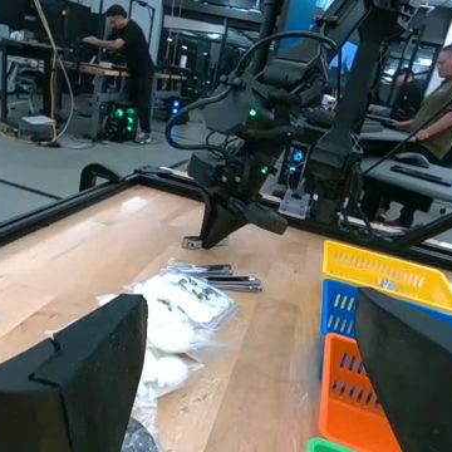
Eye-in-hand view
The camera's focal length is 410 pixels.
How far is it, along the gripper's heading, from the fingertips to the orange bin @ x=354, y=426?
15.7 centimetres
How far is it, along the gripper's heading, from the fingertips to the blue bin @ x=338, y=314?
27.5 centimetres
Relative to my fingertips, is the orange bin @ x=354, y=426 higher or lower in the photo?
Lower
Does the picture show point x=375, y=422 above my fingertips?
No
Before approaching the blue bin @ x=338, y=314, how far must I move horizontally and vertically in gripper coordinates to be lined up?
Right: 12.2 centimetres, down: 17.3 centimetres
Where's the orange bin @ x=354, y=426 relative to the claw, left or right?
Right
